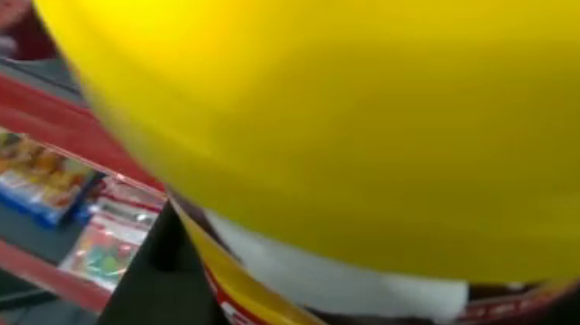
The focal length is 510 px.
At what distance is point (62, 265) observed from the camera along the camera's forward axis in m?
0.704

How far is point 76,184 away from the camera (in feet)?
2.445

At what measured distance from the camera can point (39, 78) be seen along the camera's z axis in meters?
0.345

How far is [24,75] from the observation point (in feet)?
1.139

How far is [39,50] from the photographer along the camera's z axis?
1.119 ft
